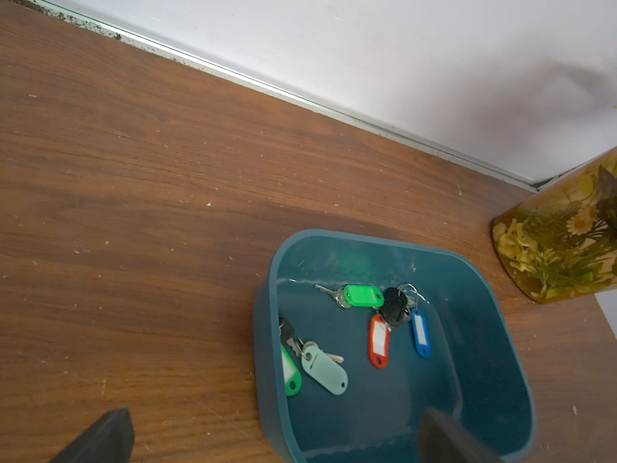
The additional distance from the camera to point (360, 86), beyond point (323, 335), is 16.8 cm.
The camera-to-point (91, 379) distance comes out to 17.5 cm.
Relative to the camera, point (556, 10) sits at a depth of 39.3 cm.
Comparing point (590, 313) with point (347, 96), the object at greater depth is point (590, 313).
